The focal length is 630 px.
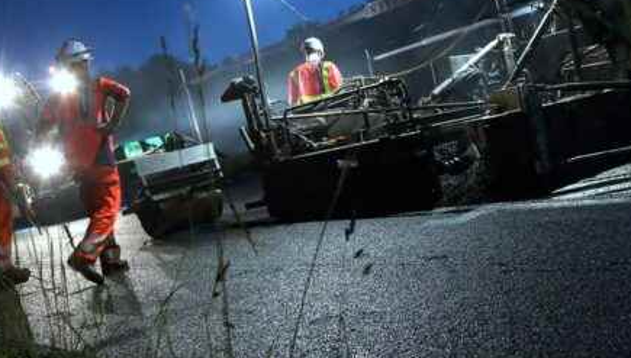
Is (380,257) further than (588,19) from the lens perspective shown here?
No

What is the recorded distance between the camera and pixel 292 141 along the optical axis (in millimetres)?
6472

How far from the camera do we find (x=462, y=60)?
45.5 feet

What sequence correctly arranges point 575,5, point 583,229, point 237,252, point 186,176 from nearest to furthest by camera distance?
point 583,229 → point 237,252 → point 575,5 → point 186,176

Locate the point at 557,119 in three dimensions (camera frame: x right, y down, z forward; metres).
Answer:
(1.94, -0.48, 4.93)

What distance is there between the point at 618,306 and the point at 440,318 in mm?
613

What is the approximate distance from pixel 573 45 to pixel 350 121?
284cm

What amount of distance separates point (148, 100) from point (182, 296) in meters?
45.5

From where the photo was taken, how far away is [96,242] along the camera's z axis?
4682 mm

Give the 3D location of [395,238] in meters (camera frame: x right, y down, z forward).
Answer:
(0.52, 0.38, 4.05)

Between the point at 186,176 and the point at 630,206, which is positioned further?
the point at 186,176

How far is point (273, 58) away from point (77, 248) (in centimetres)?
2692

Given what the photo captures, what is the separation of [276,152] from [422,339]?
4.27 meters

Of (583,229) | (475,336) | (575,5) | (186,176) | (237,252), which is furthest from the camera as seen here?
(186,176)

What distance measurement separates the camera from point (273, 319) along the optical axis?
2.71 metres

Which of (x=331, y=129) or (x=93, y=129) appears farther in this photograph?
(x=331, y=129)

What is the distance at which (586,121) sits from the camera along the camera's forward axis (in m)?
5.13

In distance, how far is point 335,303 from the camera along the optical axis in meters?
2.80

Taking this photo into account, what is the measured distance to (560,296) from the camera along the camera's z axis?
7.41ft

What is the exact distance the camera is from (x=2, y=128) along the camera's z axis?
12.9 feet

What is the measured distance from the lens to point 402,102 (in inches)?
277

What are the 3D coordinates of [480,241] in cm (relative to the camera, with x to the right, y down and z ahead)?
(92, 35, 345)

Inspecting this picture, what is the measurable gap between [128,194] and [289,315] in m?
5.52
